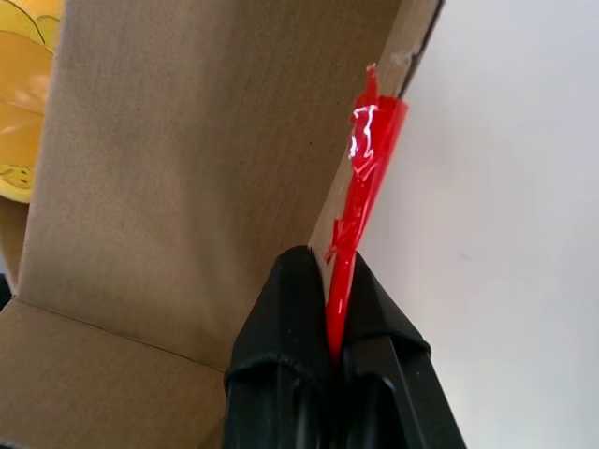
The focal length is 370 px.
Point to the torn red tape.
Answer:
(370,150)

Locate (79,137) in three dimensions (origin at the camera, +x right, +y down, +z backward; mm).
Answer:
(-76, -31, -132)

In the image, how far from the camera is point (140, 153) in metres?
0.132

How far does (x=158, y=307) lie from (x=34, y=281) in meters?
0.055

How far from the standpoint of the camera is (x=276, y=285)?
0.223 ft

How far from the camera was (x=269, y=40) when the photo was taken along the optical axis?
0.121 m

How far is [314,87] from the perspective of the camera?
0.406 ft

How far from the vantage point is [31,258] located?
15.2 centimetres

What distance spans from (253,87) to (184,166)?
1.44 inches

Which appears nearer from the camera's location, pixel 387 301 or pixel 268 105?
pixel 387 301

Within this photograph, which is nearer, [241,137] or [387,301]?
[387,301]

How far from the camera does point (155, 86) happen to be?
125 mm

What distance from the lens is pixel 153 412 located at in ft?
0.436

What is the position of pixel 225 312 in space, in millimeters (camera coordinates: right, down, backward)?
(-27, 38, -152)

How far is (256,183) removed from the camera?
13.3cm

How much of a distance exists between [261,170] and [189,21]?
54mm

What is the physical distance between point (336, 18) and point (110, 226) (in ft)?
0.369
